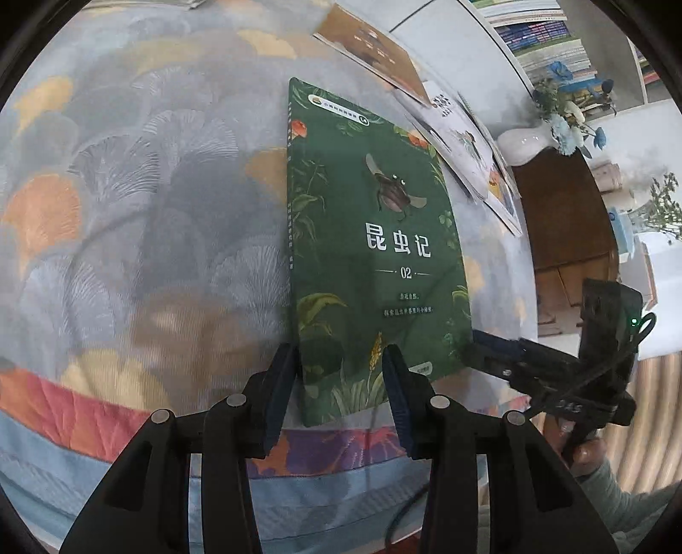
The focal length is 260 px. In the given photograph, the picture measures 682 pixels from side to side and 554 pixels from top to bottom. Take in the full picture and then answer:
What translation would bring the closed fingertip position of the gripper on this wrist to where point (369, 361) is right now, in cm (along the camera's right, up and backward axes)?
(1.8, -0.8, -1.1)

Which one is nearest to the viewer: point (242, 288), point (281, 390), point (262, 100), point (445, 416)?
point (445, 416)

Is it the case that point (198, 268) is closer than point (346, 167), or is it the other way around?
point (198, 268)

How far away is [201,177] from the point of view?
0.351 ft

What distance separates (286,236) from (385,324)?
2.99 inches

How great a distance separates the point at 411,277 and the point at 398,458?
0.130 metres

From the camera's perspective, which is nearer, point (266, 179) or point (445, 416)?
point (445, 416)

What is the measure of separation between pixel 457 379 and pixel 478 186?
8.89 inches

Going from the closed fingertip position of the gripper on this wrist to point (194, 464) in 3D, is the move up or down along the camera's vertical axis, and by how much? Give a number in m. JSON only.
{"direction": "down", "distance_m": 0.043}

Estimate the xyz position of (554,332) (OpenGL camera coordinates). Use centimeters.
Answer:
(121.8, -27.2, -108.5)

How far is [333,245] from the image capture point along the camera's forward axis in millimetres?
141

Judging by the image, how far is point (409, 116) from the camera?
23.6 cm

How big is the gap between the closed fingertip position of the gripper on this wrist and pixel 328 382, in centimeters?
1.6

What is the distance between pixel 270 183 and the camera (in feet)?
0.428

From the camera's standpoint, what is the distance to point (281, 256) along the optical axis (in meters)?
0.128

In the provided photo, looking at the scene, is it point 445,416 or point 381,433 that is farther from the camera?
point 381,433

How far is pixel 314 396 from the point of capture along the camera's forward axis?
4.73 inches

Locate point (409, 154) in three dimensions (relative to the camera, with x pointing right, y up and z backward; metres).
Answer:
(0.065, 0.117, -0.210)

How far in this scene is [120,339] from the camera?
76 mm

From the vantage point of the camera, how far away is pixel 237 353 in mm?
106

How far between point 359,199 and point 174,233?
0.110 m

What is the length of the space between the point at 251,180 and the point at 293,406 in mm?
116

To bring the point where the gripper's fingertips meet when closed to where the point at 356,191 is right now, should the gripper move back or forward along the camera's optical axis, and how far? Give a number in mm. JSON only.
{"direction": "forward", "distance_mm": 29}

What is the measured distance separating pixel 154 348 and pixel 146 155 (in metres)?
0.090

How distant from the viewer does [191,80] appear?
0.105 meters

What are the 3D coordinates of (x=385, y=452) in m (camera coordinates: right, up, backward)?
(0.031, -0.112, -0.147)

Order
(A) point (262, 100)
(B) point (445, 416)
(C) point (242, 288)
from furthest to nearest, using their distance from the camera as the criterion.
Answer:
(A) point (262, 100) > (C) point (242, 288) > (B) point (445, 416)
